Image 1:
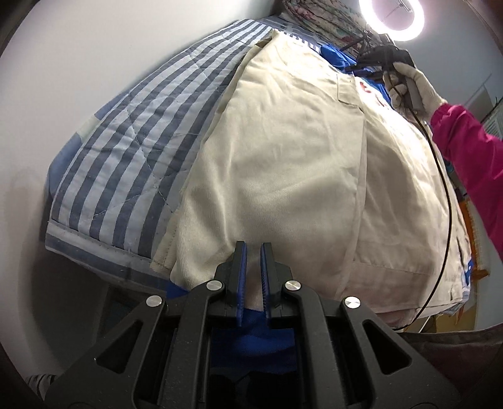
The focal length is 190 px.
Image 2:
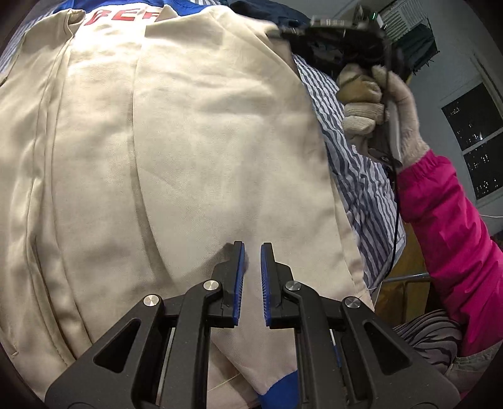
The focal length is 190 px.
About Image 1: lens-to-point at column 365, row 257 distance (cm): 15.8
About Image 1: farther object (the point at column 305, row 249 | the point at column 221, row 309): point at column 305, row 249
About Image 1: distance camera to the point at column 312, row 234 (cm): 13.8
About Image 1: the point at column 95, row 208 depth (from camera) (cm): 11.0
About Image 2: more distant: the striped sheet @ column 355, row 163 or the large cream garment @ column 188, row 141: striped sheet
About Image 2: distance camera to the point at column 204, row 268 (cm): 11.6
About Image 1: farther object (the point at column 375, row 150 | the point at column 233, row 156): point at column 375, row 150
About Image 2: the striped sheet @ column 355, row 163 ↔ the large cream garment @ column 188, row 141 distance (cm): 25.0
